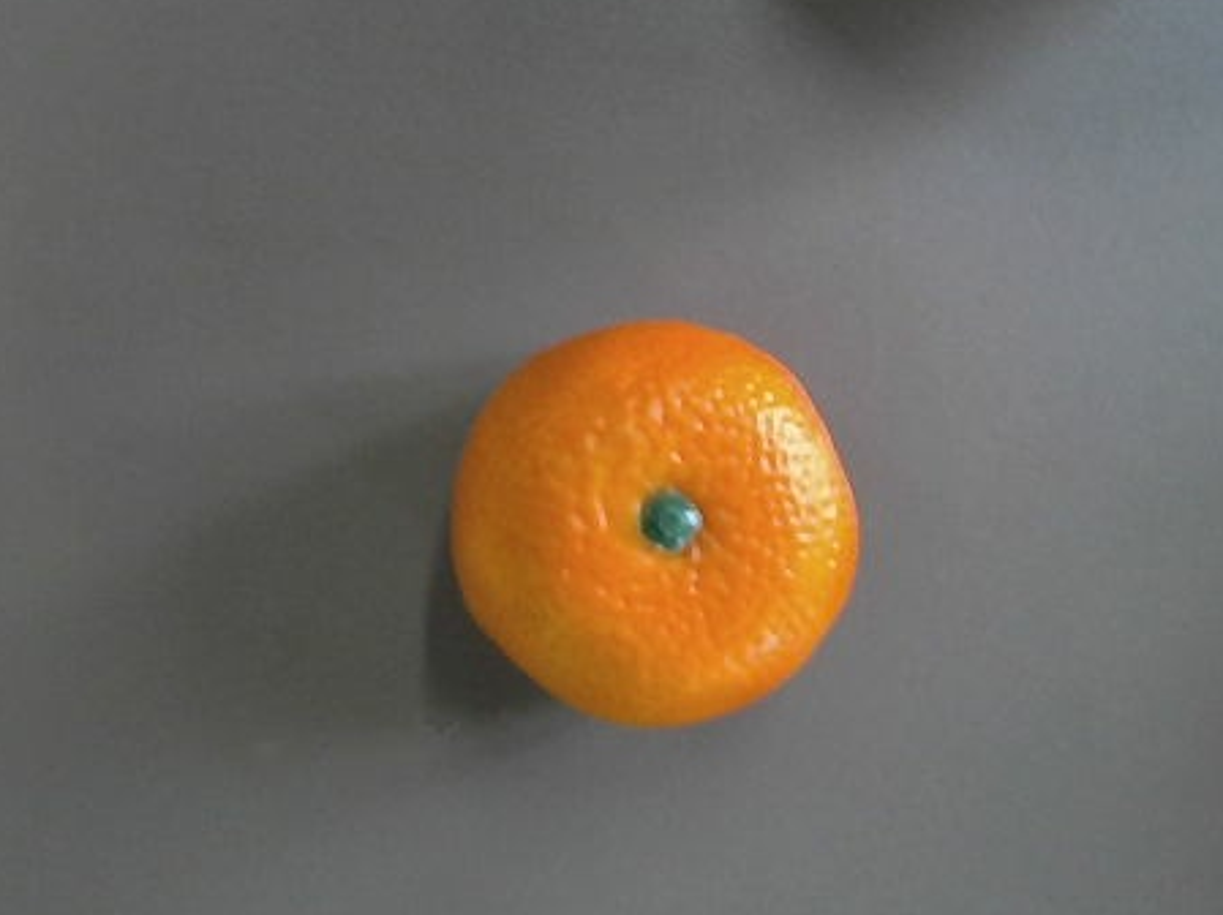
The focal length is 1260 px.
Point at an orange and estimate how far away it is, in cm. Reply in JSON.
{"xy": [657, 521], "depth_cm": 19.9}
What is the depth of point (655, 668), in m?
0.200
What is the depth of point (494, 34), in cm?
26.2
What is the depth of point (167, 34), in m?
0.258
